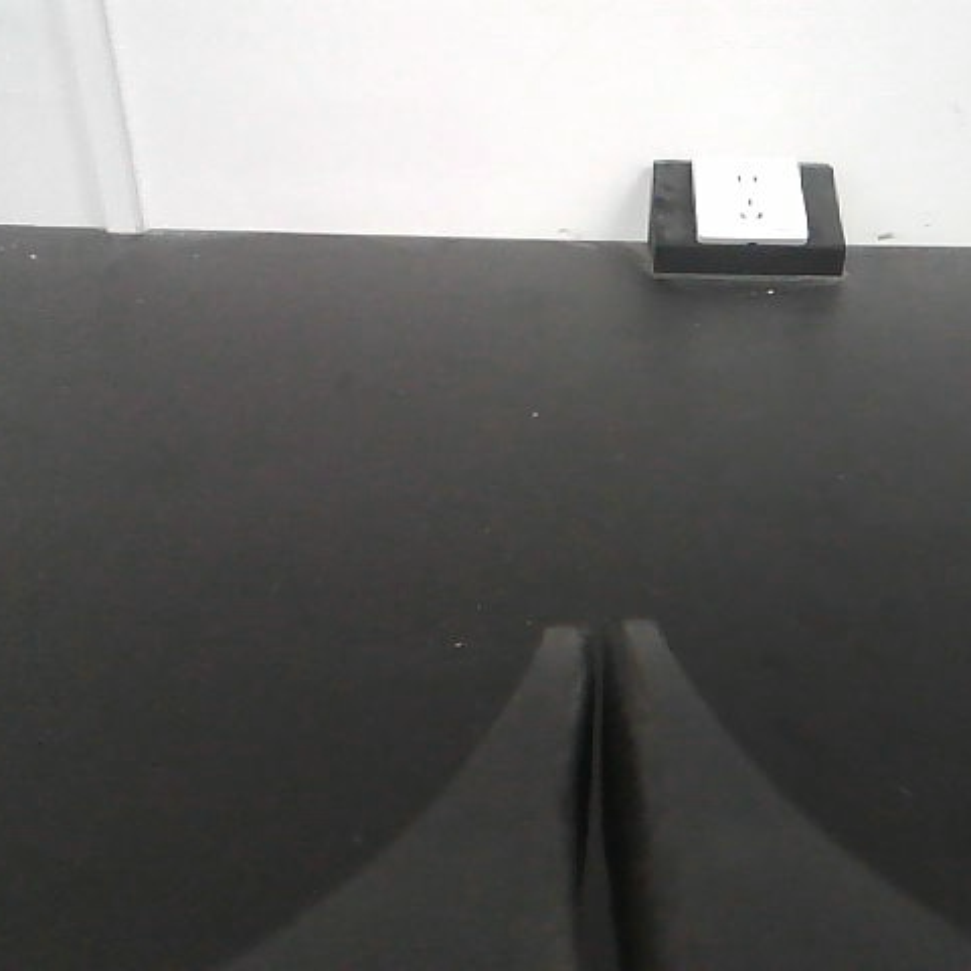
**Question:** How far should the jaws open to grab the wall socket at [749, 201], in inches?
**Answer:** 3.4 inches.

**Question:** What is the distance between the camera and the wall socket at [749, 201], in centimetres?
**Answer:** 78.1 centimetres.

